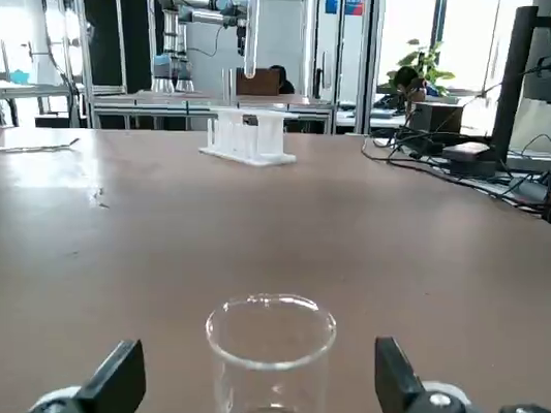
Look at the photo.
Point [408, 321] sits 258 mm from the camera.
Checking point [500, 406] against point [136, 186], the farther from the camera turns out to be point [136, 186].
Looking at point [333, 137] and point [297, 381], what sits nearer the lens is point [297, 381].
As the crow flies, point [412, 204] to point [510, 403] is 369 mm.
In this image, the depth of point [510, 403] is roughly 190 mm.
The depth of point [412, 204] is 538 mm.
A string stretched from point [136, 186] to point [500, 406] would measure 521 mm.
